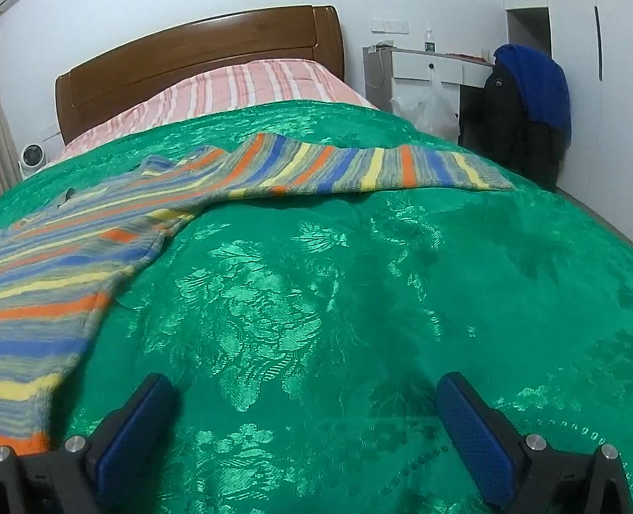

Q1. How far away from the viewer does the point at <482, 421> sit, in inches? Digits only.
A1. 2.7

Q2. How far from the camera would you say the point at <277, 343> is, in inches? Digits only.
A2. 4.6

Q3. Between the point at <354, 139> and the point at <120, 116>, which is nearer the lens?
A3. point at <354, 139>

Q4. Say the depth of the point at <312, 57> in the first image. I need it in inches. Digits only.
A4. 60.0

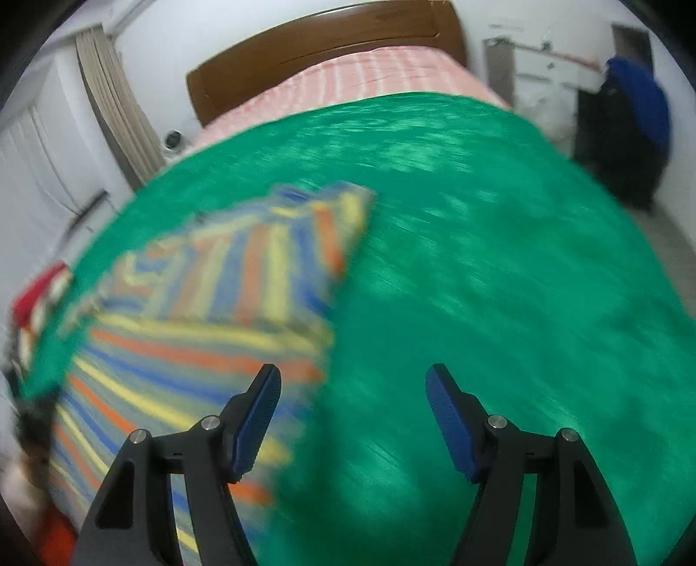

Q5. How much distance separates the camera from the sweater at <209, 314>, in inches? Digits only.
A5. 8.2

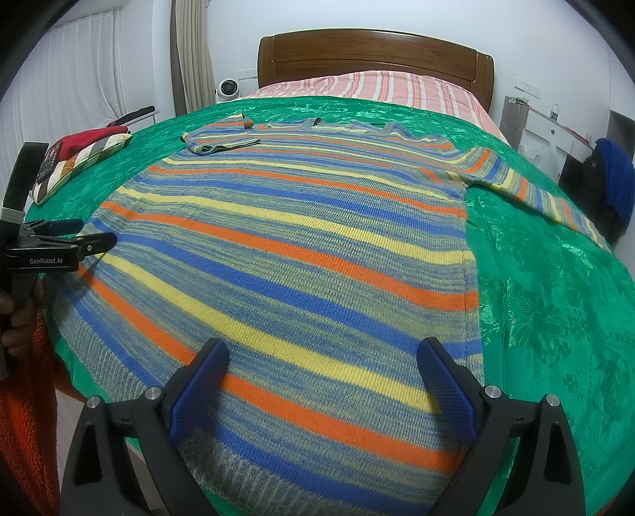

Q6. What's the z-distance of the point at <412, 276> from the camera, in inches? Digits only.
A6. 5.0

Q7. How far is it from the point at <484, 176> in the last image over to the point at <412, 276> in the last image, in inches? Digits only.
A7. 10.1

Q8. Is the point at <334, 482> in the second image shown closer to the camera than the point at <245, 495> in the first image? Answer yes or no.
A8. no

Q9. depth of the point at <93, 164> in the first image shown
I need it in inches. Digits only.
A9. 23.0

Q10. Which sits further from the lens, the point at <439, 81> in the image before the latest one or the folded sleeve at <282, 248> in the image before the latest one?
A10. point at <439, 81> in the image before the latest one

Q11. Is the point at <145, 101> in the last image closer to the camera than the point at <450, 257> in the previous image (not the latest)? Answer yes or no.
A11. no

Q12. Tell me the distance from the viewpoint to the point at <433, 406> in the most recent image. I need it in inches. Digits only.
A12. 3.3

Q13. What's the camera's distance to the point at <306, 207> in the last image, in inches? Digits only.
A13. 6.6

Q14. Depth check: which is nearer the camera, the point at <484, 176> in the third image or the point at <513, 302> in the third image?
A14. point at <513, 302> in the third image

